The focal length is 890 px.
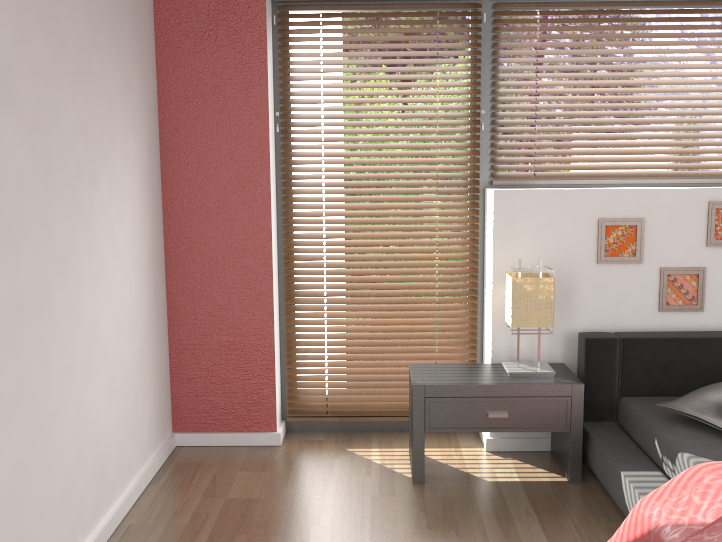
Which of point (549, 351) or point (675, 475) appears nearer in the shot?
point (675, 475)

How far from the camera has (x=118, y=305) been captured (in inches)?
133

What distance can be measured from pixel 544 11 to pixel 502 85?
0.38 m

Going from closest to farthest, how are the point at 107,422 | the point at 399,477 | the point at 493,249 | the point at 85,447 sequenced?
the point at 85,447 < the point at 107,422 < the point at 399,477 < the point at 493,249

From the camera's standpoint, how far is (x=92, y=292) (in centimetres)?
306

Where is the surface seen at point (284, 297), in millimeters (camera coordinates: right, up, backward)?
(-373, -130, -4330)

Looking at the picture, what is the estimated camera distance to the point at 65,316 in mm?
2793

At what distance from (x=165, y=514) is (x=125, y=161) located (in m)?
1.38

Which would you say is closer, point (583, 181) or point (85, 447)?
point (85, 447)

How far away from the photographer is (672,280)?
157 inches

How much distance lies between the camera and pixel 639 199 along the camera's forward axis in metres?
3.94

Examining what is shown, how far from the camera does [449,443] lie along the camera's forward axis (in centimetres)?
419

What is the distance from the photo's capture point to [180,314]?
13.6 ft

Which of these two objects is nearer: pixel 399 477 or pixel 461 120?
pixel 399 477

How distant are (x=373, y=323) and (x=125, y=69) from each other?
64.2 inches

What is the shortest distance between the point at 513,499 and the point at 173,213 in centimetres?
197

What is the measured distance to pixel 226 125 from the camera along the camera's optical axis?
159 inches

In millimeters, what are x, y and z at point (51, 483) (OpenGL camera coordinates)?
(-930, -638, -2640)

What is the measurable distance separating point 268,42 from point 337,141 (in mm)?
541

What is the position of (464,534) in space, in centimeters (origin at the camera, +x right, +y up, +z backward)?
(37, -94, -313)

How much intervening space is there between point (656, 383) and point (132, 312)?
7.37ft

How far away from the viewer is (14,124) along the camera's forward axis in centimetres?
244

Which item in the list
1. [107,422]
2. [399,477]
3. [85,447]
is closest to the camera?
[85,447]
